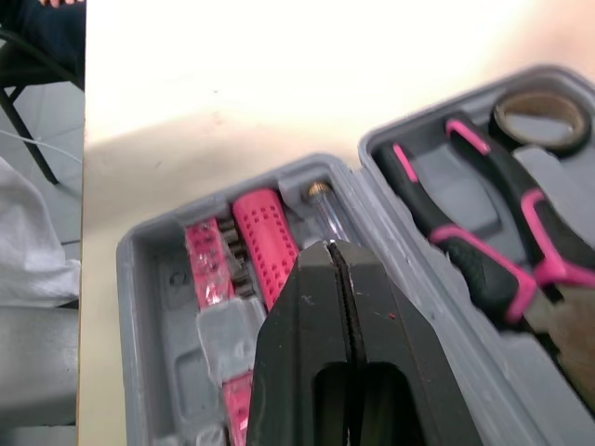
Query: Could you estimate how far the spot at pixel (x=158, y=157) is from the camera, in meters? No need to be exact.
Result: About 0.24 meters.
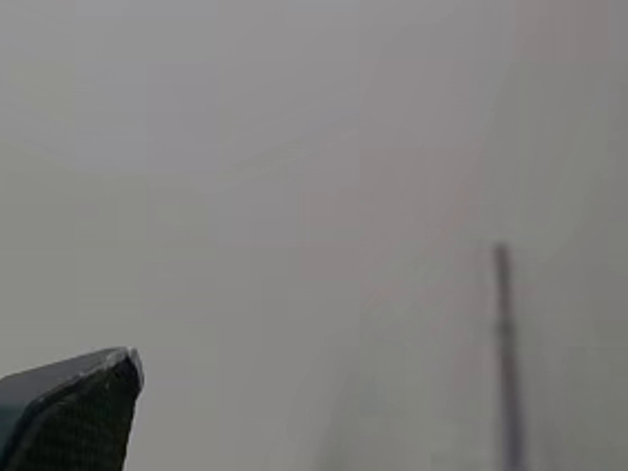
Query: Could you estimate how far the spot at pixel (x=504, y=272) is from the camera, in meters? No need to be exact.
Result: About 0.21 meters.
